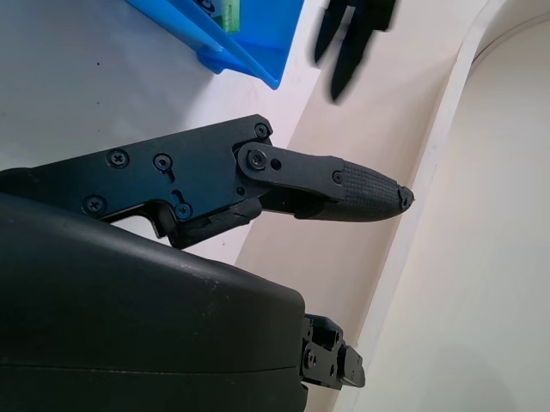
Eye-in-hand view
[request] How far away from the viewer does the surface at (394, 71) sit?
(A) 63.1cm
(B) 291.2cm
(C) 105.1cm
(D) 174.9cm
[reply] (A)
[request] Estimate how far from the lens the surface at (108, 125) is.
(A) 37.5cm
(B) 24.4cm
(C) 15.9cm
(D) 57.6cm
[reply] (B)
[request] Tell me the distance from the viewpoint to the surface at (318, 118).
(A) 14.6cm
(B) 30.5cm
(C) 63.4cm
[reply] (C)
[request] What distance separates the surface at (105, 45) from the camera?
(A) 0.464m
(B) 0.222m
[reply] (B)
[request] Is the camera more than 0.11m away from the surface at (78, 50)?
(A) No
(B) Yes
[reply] (B)
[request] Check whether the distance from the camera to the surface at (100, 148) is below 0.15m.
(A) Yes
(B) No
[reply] (B)
